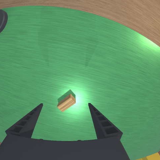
Robot, how far are your fingertips from the block at pixel (66,103)? Answer in mm. Answer in JSON.
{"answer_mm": 80}
